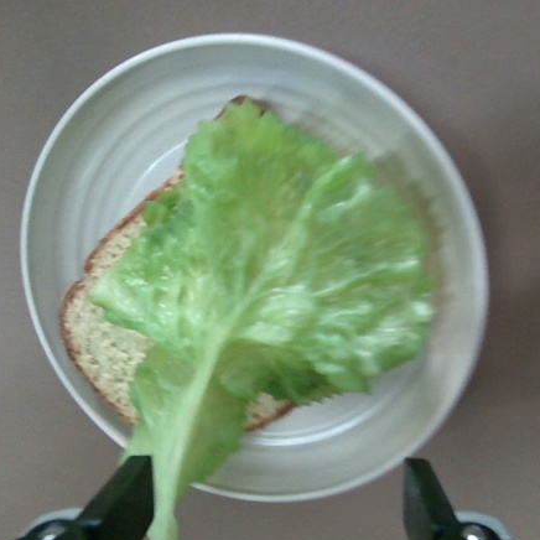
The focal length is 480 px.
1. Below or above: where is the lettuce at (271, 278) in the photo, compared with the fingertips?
In the photo, the lettuce at (271, 278) is above the fingertips.
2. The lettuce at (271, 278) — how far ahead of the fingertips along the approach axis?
Moving straight along its axis, the tool tip reaches the level of the lettuce at (271, 278) after 2.3 cm.
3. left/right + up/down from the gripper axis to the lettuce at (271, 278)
The sideways and vertical offset from the gripper's axis to the lettuce at (271, 278) is 0.5 cm to the left and 6.6 cm up.
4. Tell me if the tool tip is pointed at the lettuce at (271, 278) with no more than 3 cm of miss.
Nope
